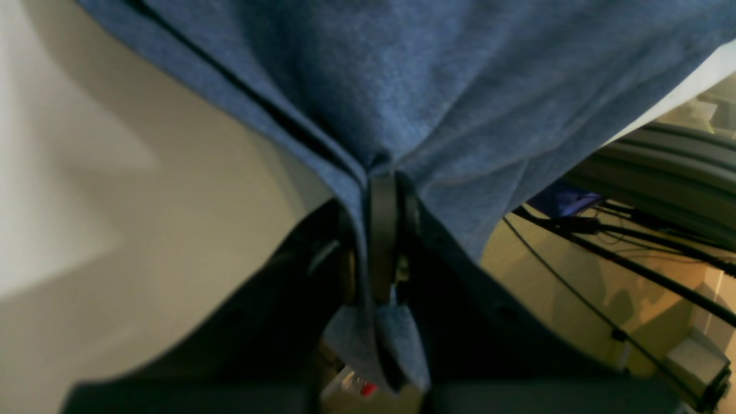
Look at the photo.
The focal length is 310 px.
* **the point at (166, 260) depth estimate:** 14.7 cm
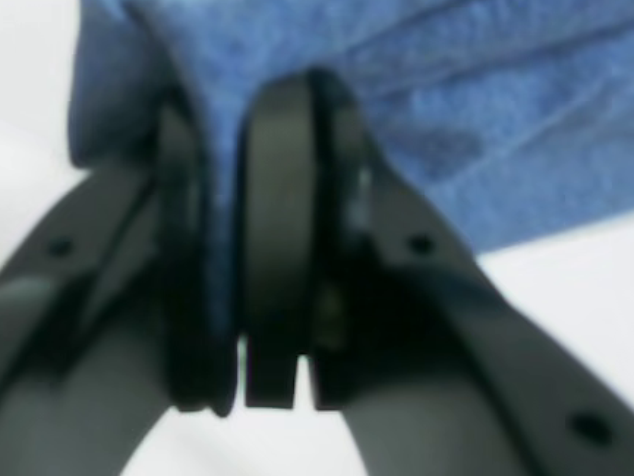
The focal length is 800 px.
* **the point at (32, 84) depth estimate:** 35.9 cm
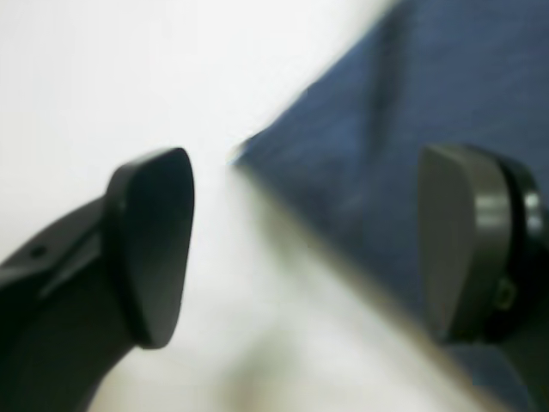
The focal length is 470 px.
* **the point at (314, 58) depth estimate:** 20.9 cm
